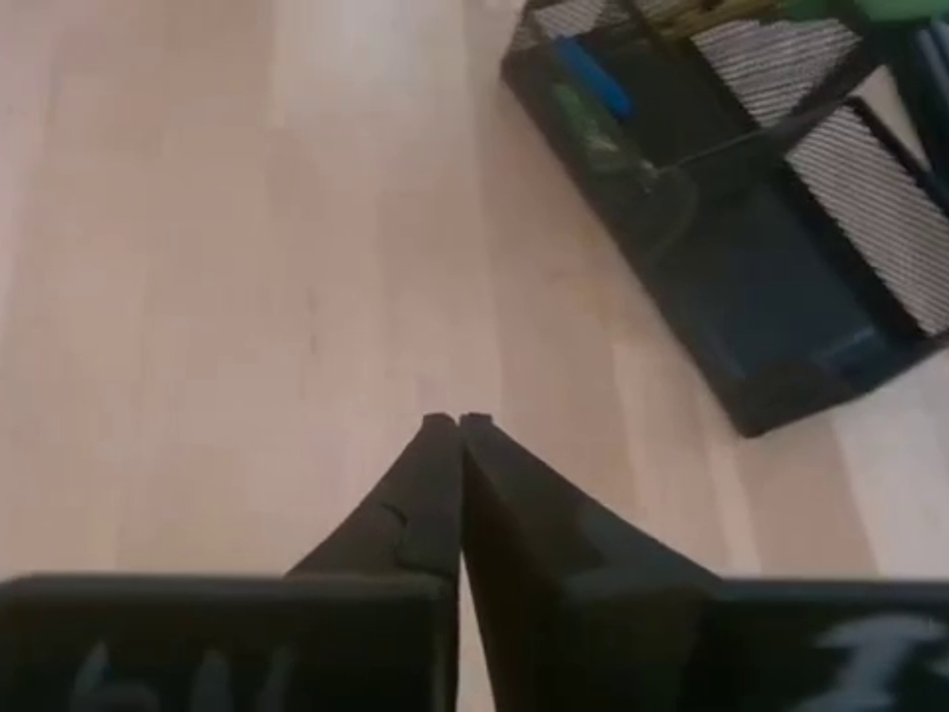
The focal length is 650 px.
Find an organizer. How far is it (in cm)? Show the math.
Position in the image: (815, 264)
Opposite edges: (625, 253), (856, 100)
Size in the image = sqrt((856 - 625)^2 + (253 - 100)^2) = 277 px
Actual size: about 11.6 cm
Distance from the camera = focal length * actual size / size in the image = 650 * 11.6 / 277 = 27.2 cm
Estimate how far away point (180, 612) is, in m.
0.035
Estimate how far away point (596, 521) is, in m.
0.071
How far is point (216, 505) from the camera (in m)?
0.224
